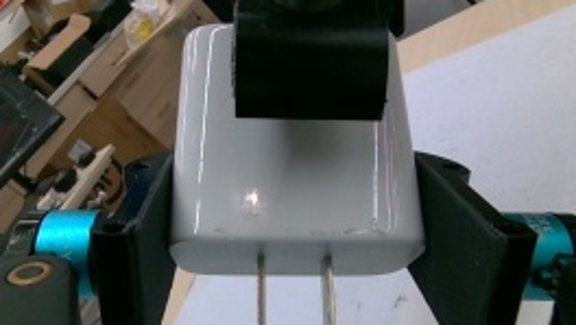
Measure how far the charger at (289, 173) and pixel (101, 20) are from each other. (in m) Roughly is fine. about 3.23 metres
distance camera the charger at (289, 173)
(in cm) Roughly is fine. about 9 centimetres
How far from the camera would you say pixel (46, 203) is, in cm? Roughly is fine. about 155 centimetres
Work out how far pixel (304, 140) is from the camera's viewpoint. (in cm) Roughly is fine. about 9 centimetres
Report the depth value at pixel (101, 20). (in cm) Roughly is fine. about 295 centimetres
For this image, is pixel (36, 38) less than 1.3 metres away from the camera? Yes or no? no
